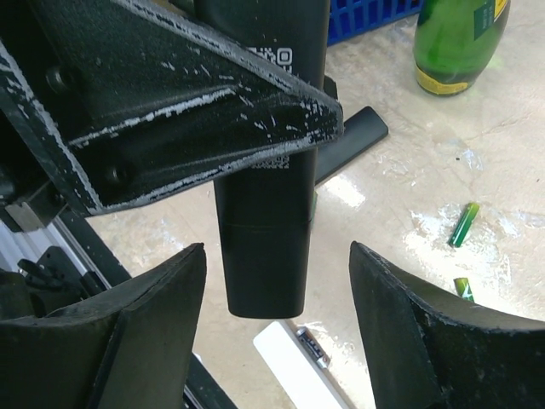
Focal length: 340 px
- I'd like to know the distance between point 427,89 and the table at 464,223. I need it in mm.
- Approximately 139 mm.
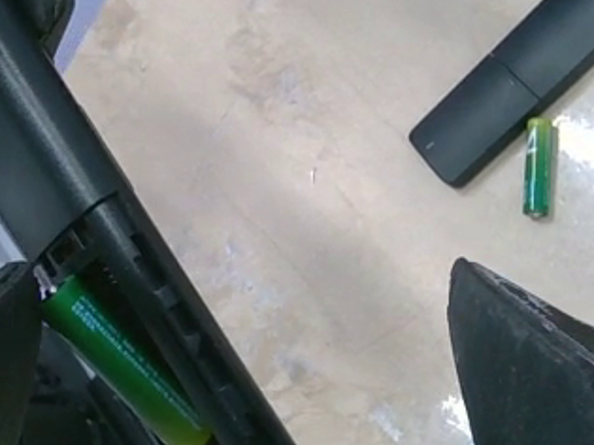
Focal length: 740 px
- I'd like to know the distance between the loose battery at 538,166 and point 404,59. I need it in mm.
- Approximately 103 mm.
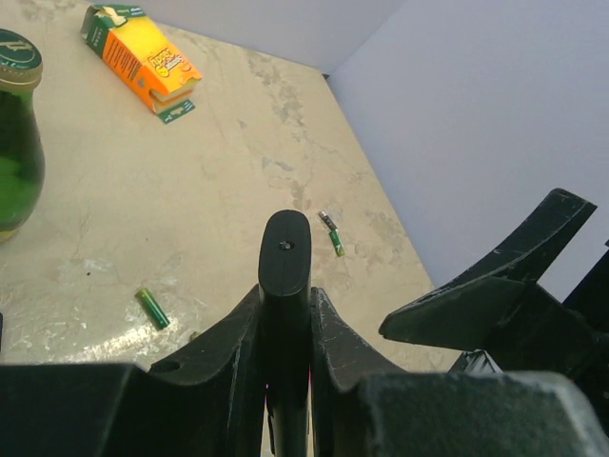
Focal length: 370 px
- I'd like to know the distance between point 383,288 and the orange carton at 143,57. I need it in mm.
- Approximately 496 mm.
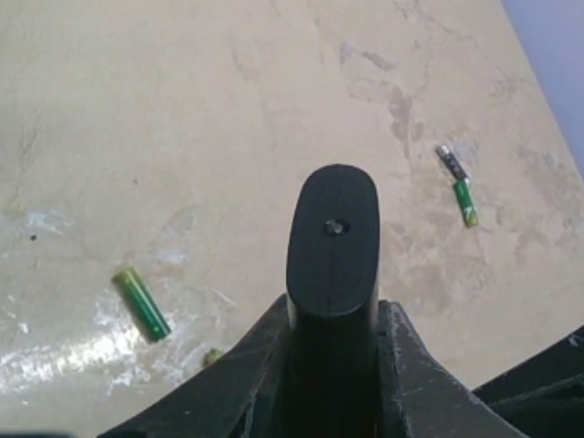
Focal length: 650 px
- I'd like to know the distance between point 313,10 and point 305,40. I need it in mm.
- Approximately 39 mm.
